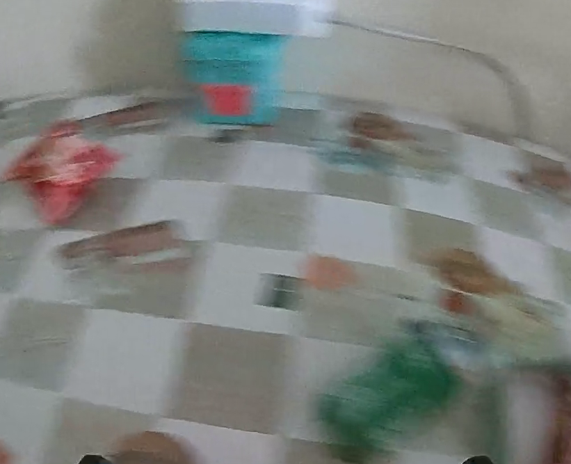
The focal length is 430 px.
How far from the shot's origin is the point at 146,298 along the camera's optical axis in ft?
0.858

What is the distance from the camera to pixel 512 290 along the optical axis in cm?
28.3

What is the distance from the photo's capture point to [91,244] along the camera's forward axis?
0.954 ft

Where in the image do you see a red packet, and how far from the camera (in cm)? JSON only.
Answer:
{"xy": [63, 172], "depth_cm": 29.6}

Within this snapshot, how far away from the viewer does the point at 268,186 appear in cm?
33.6

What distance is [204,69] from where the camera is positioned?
342mm

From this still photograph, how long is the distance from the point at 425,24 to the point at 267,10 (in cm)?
15.5

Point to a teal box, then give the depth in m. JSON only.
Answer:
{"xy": [234, 71], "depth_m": 0.341}

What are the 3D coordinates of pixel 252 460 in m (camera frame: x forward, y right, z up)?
(0.197, -0.017, -0.117)

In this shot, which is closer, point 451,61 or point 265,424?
point 265,424

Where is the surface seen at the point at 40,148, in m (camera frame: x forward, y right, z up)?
(0.307, -0.196, 0.080)

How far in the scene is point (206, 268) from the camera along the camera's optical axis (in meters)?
0.279

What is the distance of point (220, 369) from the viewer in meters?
0.232

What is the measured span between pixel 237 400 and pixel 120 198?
190 mm

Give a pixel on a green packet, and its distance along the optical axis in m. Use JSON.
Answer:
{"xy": [387, 403], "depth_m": 0.198}

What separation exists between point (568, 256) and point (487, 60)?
0.679 feet

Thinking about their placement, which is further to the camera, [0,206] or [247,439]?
[0,206]

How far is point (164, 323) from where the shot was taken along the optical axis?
0.250 meters

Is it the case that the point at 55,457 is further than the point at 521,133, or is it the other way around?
the point at 521,133

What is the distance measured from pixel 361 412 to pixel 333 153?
0.236 m
